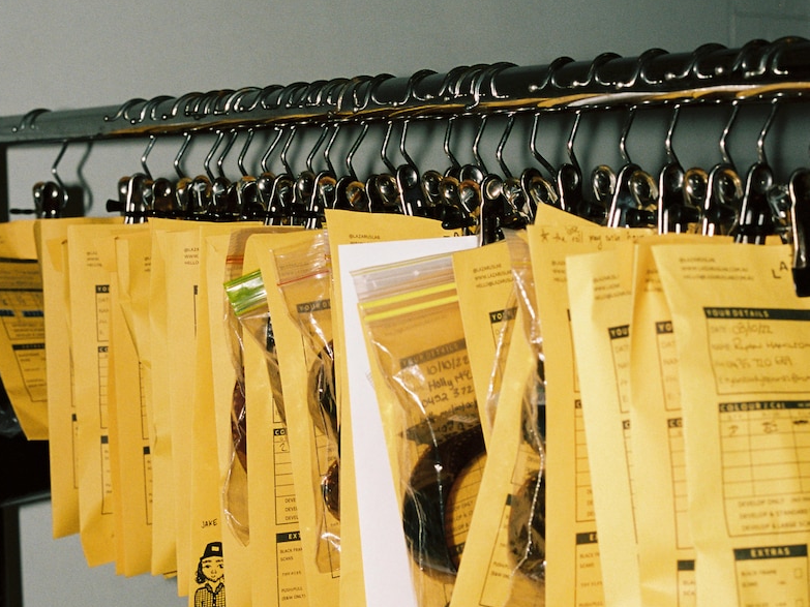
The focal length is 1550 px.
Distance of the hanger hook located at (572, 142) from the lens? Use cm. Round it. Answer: It's about 81cm away.
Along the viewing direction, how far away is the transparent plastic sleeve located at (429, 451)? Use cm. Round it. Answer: I'd say 81cm.
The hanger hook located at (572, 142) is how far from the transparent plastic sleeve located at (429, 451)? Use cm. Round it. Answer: The distance is about 18cm.
